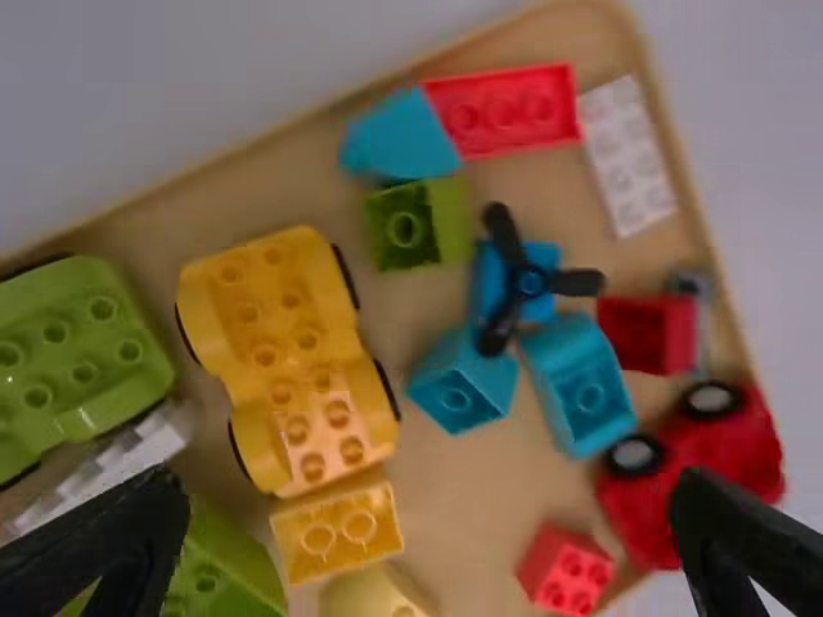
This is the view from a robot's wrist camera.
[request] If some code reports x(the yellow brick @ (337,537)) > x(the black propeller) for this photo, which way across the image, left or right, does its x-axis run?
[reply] Left
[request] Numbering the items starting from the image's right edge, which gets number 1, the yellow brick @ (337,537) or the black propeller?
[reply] The black propeller
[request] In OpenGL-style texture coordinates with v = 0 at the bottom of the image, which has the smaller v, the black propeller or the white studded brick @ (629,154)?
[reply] The black propeller
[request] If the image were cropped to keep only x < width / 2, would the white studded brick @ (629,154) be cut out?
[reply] Yes
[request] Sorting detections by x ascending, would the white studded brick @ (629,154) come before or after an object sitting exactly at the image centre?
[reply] After
